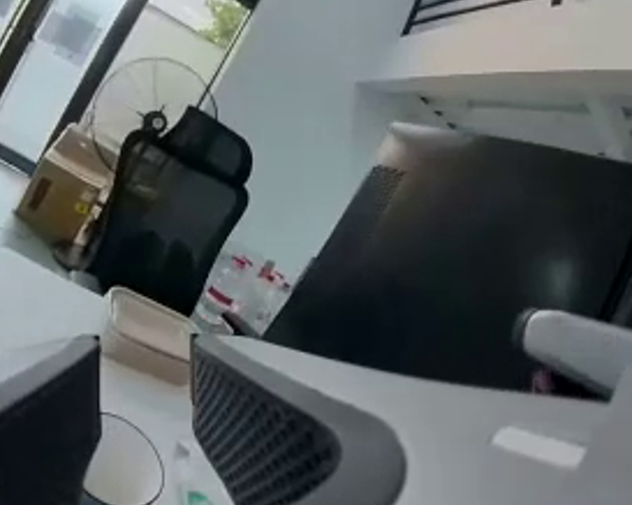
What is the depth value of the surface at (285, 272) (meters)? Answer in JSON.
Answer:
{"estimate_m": 3.40}
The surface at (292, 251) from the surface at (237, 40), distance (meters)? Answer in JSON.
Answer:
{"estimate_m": 1.97}
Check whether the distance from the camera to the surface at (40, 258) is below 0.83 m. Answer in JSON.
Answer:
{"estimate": false}
